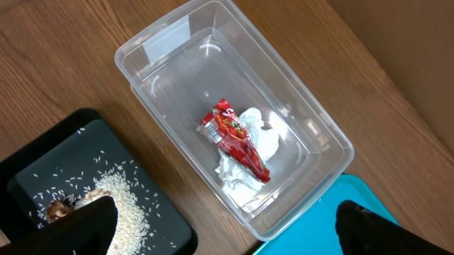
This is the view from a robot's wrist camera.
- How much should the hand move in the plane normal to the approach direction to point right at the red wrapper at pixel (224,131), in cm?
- 0.5 centimetres left; 8.0 centimetres down
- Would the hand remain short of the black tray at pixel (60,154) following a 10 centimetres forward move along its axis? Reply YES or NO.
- YES
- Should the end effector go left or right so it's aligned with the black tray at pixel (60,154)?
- Left
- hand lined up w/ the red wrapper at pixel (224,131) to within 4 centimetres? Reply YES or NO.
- NO
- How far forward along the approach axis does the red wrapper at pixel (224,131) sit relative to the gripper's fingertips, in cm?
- 22.9 centimetres
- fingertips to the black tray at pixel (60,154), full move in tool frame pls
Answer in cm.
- 26.3 centimetres left; 12.2 centimetres down; 23.1 centimetres forward
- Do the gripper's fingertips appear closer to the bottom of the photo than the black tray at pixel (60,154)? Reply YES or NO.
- YES
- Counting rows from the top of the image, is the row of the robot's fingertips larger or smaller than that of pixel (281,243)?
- Smaller
